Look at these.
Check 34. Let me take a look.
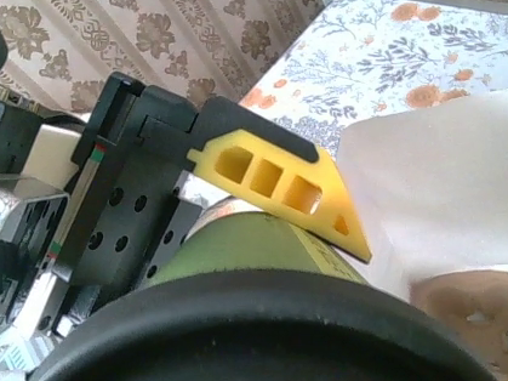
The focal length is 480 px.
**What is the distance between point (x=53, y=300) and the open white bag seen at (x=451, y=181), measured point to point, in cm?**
about 26.9cm

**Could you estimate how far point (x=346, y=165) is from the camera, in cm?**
about 31.0cm

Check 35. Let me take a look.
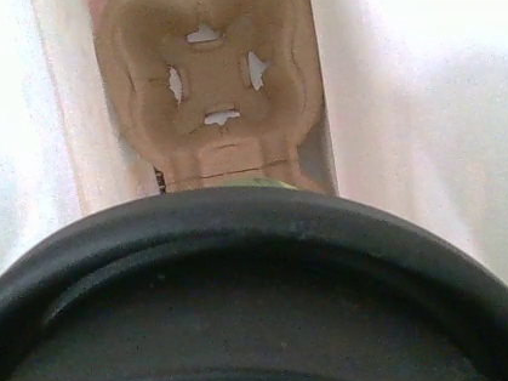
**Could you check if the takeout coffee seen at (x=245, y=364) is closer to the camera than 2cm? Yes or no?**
no

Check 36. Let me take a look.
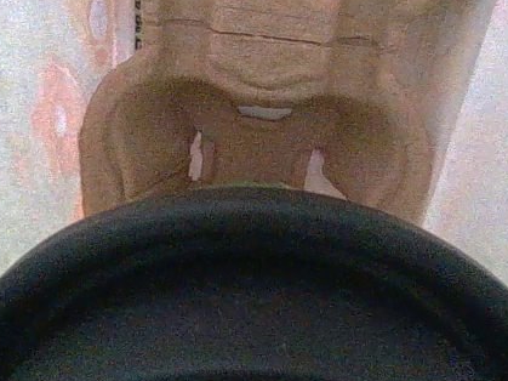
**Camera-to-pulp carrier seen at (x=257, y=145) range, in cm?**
about 18.7cm

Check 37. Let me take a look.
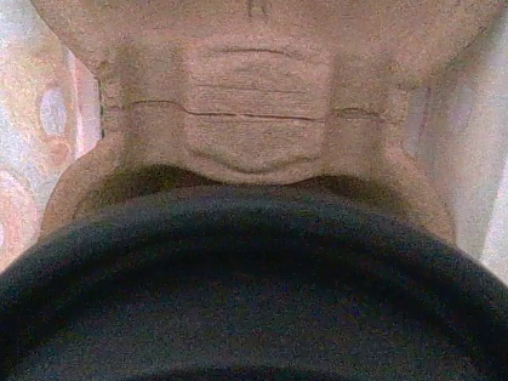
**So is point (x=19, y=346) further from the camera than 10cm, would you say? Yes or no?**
no

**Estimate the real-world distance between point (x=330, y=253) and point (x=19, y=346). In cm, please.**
about 4.7cm

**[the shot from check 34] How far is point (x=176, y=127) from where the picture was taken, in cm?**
about 14.7cm

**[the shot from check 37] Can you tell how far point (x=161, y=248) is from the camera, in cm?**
about 6.6cm

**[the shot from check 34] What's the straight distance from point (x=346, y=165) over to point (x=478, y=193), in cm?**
about 10.0cm

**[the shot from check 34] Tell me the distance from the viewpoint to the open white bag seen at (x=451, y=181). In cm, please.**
about 32.7cm

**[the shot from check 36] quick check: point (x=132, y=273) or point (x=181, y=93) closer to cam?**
point (x=132, y=273)

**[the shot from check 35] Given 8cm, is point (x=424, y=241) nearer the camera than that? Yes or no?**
yes

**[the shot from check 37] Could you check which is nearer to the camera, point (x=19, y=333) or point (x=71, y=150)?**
point (x=19, y=333)

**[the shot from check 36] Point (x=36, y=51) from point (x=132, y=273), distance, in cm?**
about 15.3cm

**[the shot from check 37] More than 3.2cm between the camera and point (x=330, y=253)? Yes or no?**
yes

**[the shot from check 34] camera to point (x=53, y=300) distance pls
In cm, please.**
about 15.3cm

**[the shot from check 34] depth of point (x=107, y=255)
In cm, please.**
about 15.7cm

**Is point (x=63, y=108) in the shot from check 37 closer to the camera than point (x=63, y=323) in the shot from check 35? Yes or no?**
no

